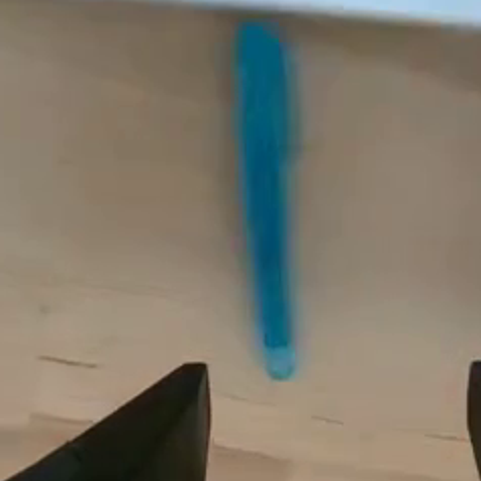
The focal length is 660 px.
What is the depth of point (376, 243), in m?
0.179
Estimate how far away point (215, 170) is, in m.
0.164
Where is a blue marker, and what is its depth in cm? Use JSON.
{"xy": [263, 118], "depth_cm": 15.8}
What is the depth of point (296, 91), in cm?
16.2
